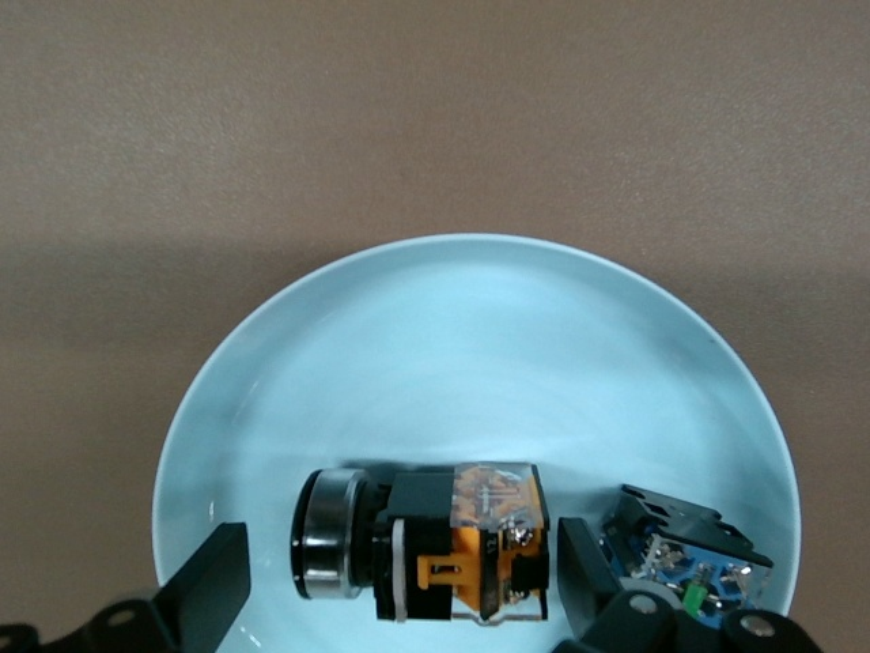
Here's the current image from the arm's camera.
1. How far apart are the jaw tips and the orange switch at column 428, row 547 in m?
0.035 m.
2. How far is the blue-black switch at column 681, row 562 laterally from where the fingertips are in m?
Right by 0.075 m.
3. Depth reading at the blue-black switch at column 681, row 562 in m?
0.138 m.
